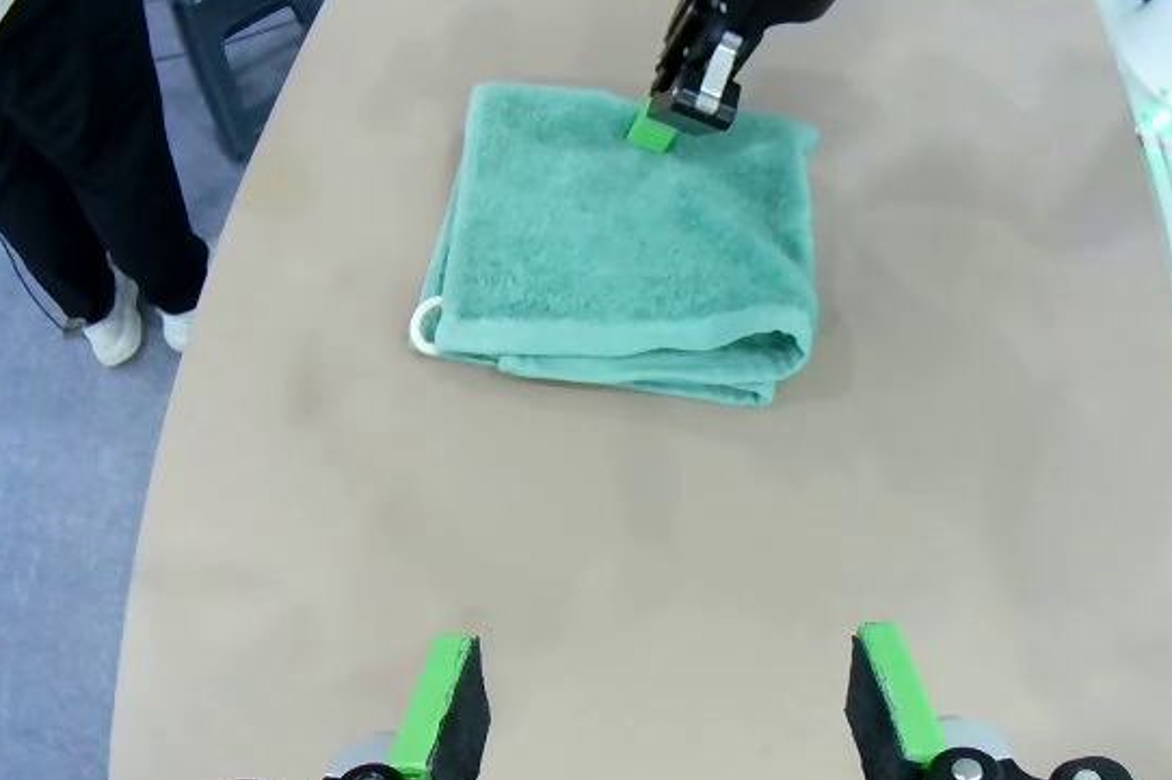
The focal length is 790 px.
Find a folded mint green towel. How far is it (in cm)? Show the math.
Pixel: (626, 238)
Edges: (443, 218), (814, 267)
Size in the image = sqrt((814 - 443)**2 + (267 - 218)**2) = 374 px
True size ~ 19.7 cm
Depth = focal length * true size / size in the image = 790 * 19.7 / 374 = 41.6 cm
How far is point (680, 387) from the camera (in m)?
0.39
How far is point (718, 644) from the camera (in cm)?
35.7
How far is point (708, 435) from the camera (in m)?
0.39
